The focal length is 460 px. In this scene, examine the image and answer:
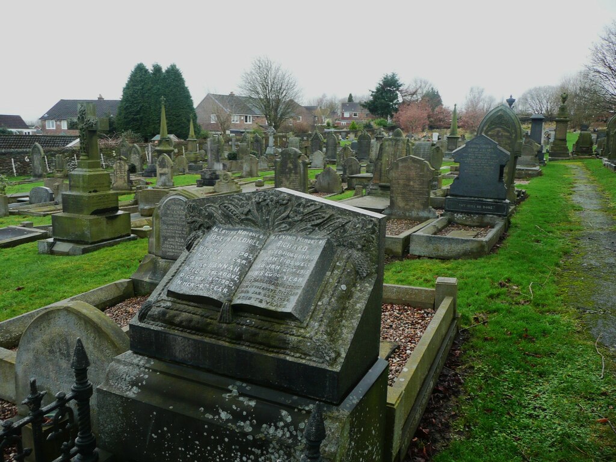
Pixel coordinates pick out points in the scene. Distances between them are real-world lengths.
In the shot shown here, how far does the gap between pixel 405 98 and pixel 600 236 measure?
5957cm

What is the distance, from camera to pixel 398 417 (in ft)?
12.3

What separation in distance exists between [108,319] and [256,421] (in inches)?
74.1

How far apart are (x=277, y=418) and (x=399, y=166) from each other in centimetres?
1070

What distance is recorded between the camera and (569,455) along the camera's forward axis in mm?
3857

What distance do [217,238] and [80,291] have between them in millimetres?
5306

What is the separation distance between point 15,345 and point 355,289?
4.95 meters

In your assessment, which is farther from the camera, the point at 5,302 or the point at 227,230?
the point at 5,302

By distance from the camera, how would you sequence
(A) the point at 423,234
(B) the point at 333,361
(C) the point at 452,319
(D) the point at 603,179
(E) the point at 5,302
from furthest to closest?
(D) the point at 603,179
(A) the point at 423,234
(E) the point at 5,302
(C) the point at 452,319
(B) the point at 333,361

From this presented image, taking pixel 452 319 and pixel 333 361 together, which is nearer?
pixel 333 361

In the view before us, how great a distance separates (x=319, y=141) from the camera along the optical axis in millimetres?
36812

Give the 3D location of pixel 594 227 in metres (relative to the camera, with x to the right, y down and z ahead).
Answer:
(7.39, -0.10, 11.85)

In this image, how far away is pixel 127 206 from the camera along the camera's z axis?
17.2 metres

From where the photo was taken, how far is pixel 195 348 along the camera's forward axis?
330cm

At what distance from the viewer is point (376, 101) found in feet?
200

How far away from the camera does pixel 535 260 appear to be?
9.03 m

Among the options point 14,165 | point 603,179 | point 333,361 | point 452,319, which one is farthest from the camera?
point 14,165

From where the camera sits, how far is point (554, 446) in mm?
4004

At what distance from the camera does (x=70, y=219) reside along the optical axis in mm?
11055

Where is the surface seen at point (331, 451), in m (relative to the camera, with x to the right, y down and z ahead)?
(0.14, 1.29, 2.69)

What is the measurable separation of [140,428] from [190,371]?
516mm

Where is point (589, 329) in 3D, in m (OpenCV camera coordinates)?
(3.71, 1.30, 6.04)

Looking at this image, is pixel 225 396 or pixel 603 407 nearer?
pixel 225 396
